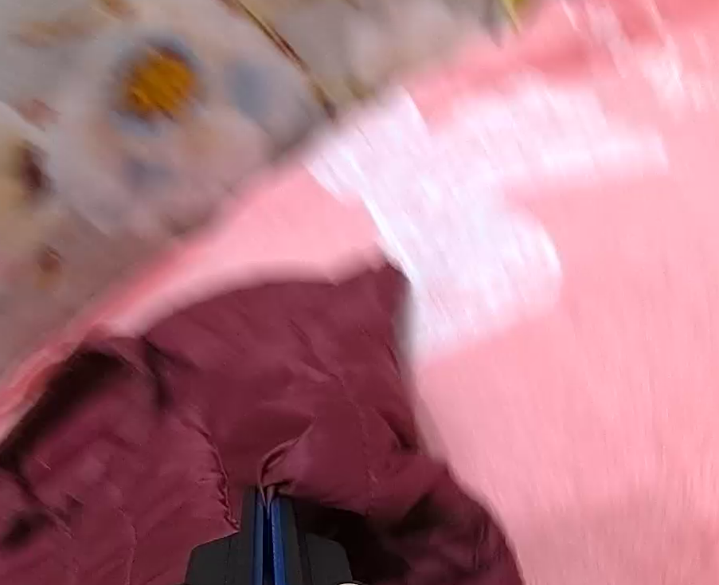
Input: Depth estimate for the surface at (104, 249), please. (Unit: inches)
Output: About 16.1 inches.
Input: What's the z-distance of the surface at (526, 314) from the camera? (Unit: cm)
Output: About 19.0 centimeters.
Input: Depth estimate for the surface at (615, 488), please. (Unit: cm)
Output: About 12.2 centimeters.
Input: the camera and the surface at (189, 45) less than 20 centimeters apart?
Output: Nope.
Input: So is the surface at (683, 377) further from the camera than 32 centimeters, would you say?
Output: Nope.
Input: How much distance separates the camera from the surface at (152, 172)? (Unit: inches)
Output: About 15.4 inches.
